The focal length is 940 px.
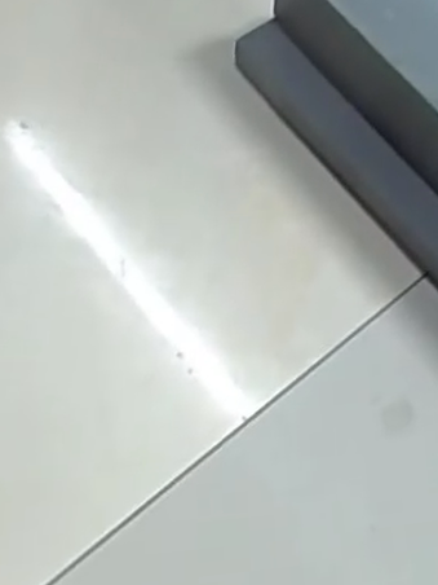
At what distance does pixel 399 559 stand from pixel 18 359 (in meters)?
0.10

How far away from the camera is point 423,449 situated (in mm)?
215

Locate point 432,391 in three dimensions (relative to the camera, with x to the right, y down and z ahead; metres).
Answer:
(0.050, 0.023, 0.221)

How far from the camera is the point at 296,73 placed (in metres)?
0.24

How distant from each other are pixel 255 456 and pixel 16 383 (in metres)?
0.06

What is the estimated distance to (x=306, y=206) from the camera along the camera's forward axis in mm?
238

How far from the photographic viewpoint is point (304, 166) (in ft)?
0.79

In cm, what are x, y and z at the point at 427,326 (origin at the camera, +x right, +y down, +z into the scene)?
(5.0, 0.8, 22.7)

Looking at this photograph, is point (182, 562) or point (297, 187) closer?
point (182, 562)

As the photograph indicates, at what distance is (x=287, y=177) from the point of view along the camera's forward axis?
9.47 inches

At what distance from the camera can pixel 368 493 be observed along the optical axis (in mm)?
212

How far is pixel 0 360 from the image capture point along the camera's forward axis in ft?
0.75

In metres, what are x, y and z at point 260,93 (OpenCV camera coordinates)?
(0.011, -0.053, 0.248)

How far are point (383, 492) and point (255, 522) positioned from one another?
0.03 metres

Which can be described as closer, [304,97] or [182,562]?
[182,562]

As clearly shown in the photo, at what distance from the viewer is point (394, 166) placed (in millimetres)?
231

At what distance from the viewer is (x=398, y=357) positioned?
0.733 ft

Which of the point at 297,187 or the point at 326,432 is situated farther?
the point at 297,187

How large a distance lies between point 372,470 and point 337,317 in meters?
0.04

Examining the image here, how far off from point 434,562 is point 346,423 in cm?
3.5
